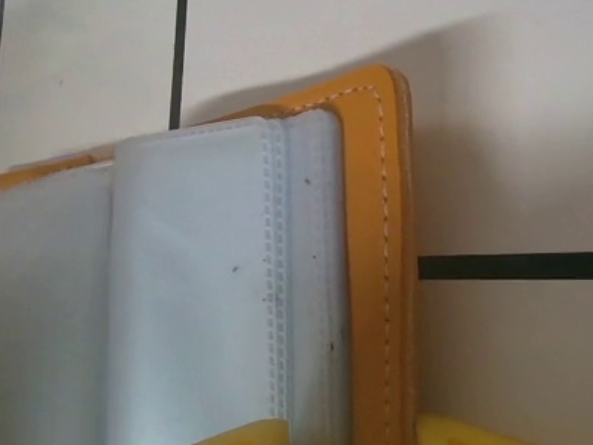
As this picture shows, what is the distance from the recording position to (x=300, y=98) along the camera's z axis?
110mm

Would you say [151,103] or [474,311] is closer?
[474,311]

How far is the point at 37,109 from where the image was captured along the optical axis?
0.190 meters

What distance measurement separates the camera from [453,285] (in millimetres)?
94

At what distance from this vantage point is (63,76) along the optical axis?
0.182 metres

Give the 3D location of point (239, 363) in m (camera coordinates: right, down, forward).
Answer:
(-0.010, 0.025, 0.104)

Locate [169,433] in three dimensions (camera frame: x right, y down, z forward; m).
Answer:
(-0.024, 0.041, 0.114)

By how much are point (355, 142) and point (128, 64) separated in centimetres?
8.9

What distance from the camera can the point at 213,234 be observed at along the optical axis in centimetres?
10.9

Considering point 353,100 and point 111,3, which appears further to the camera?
point 111,3

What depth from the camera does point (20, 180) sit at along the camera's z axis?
0.183 m

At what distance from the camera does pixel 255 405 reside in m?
0.101

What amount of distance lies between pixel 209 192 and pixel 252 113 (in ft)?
0.069

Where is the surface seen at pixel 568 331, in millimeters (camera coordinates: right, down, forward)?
(39, 16, 82)

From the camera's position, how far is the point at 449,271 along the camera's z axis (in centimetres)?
9.5

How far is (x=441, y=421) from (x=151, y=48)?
0.118m

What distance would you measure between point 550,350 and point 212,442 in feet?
0.165

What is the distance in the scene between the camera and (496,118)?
0.306 feet

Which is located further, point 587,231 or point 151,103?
point 151,103

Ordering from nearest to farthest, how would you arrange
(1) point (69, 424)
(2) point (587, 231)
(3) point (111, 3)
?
(2) point (587, 231), (1) point (69, 424), (3) point (111, 3)

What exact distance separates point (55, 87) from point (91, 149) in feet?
0.106

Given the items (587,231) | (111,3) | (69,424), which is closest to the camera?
(587,231)
